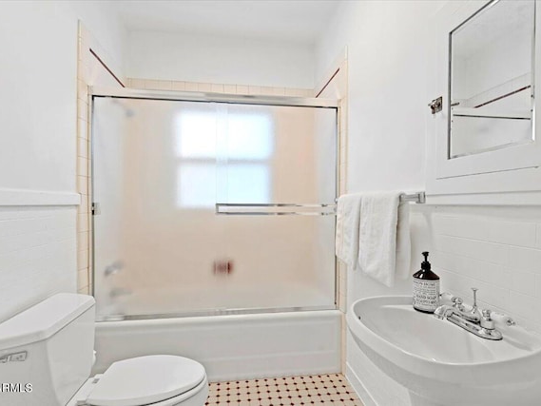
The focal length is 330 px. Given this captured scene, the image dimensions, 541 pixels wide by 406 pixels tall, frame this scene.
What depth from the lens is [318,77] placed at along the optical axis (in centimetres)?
292

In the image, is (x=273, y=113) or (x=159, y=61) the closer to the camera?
(x=273, y=113)

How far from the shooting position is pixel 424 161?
4.37ft

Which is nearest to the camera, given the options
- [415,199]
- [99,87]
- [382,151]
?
[415,199]

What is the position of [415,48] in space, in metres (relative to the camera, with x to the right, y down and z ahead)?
(0.62, -0.66, 1.42)

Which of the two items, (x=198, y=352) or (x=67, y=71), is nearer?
(x=67, y=71)

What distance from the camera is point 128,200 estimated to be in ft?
6.82

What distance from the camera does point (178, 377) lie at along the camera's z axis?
142 cm

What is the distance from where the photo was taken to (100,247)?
6.75ft

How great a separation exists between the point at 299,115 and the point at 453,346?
5.47 ft

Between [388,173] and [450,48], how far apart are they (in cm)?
61

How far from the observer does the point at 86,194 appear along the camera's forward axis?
1990 mm

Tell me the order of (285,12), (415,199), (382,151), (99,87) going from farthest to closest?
1. (285,12)
2. (99,87)
3. (382,151)
4. (415,199)

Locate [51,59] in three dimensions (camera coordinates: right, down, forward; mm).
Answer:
(-1055, -692, 1585)

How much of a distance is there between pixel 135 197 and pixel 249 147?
2.61ft

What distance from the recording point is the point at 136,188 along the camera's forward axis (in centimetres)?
208

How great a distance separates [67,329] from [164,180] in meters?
1.04

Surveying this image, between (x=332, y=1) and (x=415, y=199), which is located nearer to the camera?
(x=415, y=199)

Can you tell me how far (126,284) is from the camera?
6.84ft

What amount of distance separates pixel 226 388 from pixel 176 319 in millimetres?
534

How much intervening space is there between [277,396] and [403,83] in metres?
1.85

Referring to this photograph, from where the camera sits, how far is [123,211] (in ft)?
6.80

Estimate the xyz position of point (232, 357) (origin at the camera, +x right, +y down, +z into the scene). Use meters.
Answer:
(-0.25, 1.01, 2.15)
